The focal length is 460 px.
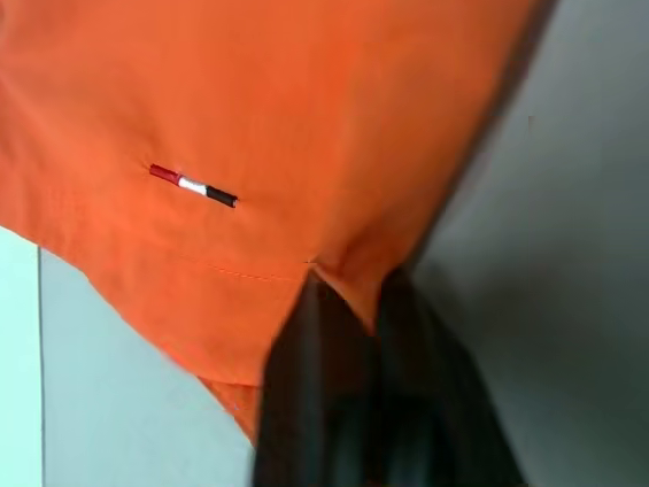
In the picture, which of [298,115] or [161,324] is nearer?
[298,115]

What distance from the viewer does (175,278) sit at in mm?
128

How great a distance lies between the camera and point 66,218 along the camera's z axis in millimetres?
158

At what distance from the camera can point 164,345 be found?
12.9cm

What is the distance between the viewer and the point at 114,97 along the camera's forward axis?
12.9cm

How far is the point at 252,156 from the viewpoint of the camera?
0.108 metres

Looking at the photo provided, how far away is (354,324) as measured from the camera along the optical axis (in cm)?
7.1

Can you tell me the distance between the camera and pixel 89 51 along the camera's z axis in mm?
133

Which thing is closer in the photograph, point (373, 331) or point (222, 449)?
point (373, 331)

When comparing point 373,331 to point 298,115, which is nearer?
point 373,331

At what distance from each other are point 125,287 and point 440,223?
0.102 m

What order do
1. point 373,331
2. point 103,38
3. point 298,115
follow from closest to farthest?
point 373,331, point 298,115, point 103,38

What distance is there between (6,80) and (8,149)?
2.8 cm

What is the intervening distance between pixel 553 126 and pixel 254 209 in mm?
65

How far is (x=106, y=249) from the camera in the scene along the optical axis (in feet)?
0.479

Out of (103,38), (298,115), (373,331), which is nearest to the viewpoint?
(373,331)

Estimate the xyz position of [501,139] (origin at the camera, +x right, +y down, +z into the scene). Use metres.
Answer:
(0.032, -0.019, 0.082)

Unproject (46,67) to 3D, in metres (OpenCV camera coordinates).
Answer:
(-0.091, -0.058, 0.143)

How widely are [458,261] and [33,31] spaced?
0.154m

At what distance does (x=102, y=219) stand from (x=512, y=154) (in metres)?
0.124

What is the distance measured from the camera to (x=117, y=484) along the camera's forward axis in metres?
0.165

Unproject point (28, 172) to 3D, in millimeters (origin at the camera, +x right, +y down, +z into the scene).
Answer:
(-113, -27, 166)

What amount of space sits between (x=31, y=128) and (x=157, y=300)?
8.8cm
